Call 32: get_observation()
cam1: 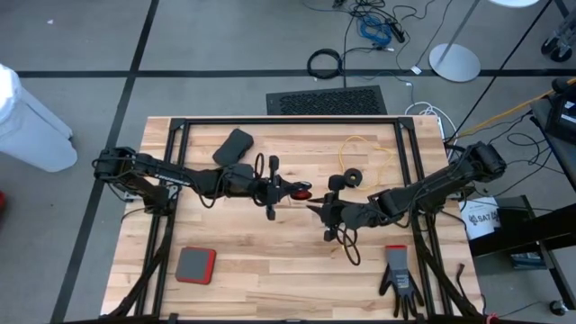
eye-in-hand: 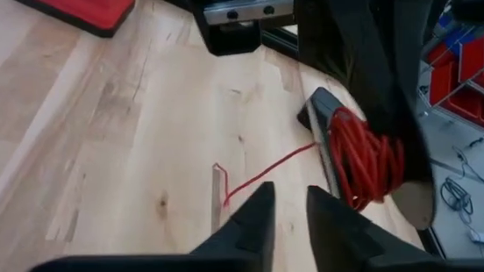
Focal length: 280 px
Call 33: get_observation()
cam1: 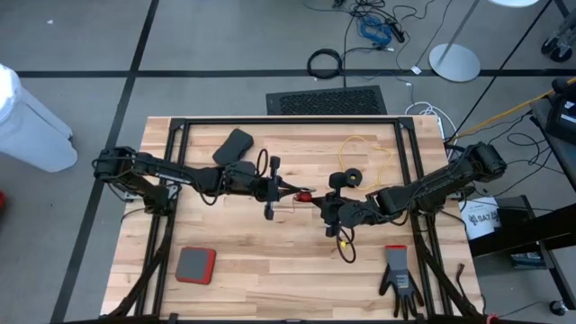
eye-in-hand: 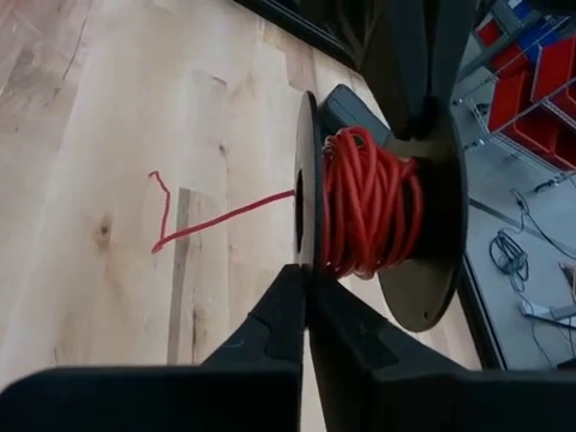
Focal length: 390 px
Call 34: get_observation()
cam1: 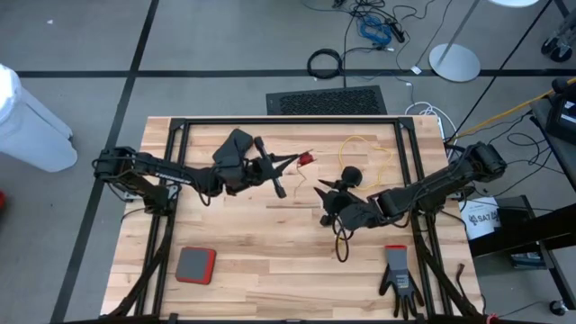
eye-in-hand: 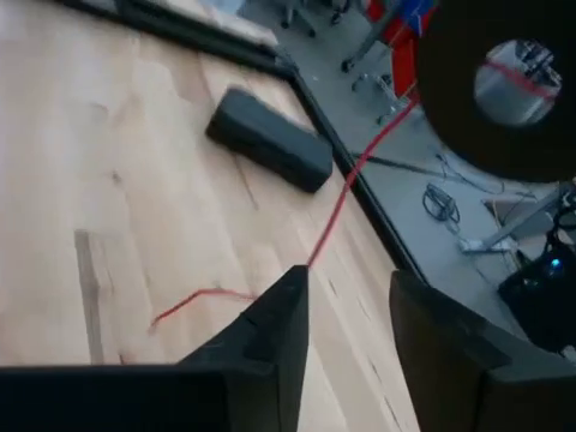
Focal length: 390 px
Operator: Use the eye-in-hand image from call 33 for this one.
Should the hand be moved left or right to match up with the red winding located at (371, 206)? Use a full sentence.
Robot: The side of the gripper that the red winding located at (371, 206) is on is the right.
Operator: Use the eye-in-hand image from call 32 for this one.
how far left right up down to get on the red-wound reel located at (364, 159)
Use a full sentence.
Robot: To line the gripper up with the red-wound reel located at (364, 159), it should move 28 mm to the right and 12 mm up.
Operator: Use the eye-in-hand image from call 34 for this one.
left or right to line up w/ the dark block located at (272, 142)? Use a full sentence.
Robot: With respect to the fingers, the dark block located at (272, 142) is located on the left.
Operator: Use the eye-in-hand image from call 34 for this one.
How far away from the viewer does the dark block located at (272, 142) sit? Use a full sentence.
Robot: The z-distance from the camera to the dark block located at (272, 142) is 454 mm.
